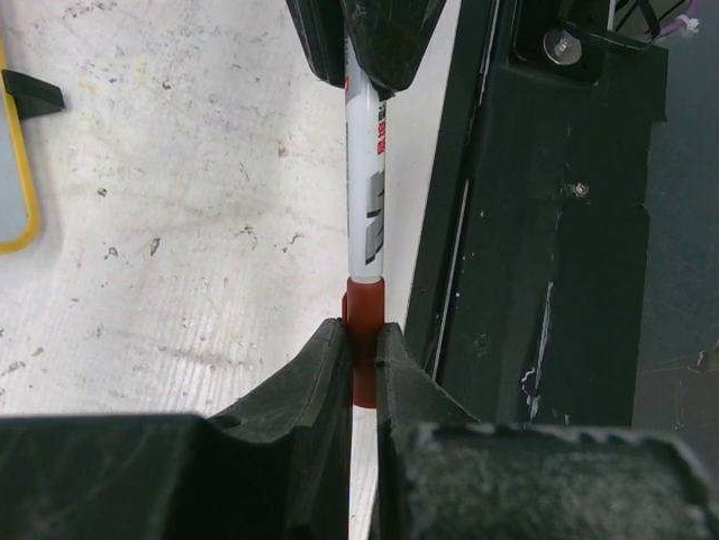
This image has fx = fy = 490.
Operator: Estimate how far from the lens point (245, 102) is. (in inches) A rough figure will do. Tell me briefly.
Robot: Point (245, 102) has a depth from the camera of 12in.
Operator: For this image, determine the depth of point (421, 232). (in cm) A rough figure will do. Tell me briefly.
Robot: The depth of point (421, 232) is 31cm.
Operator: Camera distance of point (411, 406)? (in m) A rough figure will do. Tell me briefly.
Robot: Along the camera's viewing axis, point (411, 406) is 0.08m out.
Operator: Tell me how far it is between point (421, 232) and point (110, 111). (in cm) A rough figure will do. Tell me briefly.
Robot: The estimated distance from point (110, 111) to point (421, 232) is 20cm.
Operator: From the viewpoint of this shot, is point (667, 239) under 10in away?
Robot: No
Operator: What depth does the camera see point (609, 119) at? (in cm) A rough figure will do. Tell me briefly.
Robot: Point (609, 119) is at a depth of 35cm.
